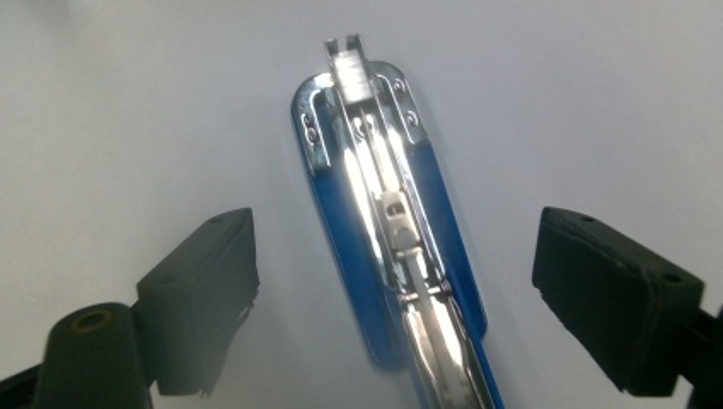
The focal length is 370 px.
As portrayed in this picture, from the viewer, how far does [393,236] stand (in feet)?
0.43

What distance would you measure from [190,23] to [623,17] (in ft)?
0.75

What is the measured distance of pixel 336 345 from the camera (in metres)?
0.15

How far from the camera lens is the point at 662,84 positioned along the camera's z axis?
17.8 centimetres

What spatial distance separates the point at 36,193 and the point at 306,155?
0.431ft

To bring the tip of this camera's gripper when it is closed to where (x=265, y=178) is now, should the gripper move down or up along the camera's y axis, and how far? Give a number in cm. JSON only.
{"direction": "up", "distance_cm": 1.9}

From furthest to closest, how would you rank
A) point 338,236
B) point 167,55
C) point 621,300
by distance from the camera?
point 167,55
point 338,236
point 621,300

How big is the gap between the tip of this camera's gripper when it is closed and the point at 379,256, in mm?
28

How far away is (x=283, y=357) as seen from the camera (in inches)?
5.90

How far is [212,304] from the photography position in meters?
0.07

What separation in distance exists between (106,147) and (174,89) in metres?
0.04

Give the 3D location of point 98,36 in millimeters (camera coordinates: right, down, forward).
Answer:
(-143, -91, 200)

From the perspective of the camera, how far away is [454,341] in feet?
0.39

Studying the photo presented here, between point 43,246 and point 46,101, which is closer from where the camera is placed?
point 43,246

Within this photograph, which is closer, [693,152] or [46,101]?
[693,152]

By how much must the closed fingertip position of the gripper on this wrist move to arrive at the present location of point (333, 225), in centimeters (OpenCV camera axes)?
(-2.0, 0.2, 4.2)

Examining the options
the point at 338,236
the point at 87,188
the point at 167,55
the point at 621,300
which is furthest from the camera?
the point at 167,55

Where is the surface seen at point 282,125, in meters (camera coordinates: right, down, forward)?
(-0.038, -0.038, 0.180)

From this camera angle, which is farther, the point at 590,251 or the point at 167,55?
the point at 167,55

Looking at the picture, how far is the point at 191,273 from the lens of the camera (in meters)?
0.07

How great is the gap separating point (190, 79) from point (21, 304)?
4.98 inches

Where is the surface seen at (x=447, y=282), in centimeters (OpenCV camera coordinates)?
(2.9, 2.6, 12.6)

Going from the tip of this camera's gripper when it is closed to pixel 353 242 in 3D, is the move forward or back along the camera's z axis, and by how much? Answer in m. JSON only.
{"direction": "forward", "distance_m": 0.038}

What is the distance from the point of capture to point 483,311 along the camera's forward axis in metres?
0.15

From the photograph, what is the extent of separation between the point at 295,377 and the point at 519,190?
0.408 feet

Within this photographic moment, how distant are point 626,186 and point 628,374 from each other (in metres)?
0.12

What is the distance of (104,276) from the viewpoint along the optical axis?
0.16 meters
